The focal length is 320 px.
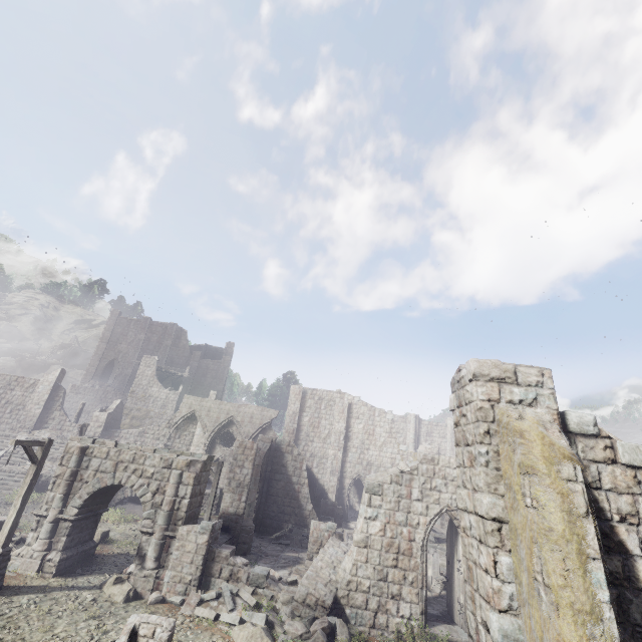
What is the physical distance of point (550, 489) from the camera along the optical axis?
4.29 meters

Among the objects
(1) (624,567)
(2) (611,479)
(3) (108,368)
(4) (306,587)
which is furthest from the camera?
(3) (108,368)

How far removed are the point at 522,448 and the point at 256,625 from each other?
11390mm

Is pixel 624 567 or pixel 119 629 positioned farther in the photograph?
pixel 119 629

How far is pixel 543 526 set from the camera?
402cm

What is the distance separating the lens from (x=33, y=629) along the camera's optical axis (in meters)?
9.29

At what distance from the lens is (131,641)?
867 centimetres

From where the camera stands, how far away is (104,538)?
1717cm

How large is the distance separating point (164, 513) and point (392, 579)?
9.44 m

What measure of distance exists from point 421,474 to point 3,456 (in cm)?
3034

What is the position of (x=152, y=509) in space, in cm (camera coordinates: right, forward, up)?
(-703, 1343, -787)

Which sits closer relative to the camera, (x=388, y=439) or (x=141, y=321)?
(x=388, y=439)

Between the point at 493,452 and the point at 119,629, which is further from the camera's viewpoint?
the point at 119,629

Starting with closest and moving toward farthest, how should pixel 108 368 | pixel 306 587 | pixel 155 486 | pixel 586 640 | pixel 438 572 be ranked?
1. pixel 586 640
2. pixel 306 587
3. pixel 155 486
4. pixel 438 572
5. pixel 108 368

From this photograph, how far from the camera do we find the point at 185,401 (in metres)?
34.0

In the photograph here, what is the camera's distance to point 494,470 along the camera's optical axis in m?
5.11

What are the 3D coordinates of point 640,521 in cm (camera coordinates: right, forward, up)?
(489, 491, -306)

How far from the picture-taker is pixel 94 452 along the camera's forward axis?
562 inches

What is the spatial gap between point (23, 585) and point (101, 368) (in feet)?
150

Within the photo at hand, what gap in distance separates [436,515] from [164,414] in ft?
128

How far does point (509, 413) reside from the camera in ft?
17.0

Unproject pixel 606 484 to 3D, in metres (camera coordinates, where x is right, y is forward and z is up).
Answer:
(4.56, 5.13, -2.61)

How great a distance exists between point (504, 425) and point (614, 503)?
199cm
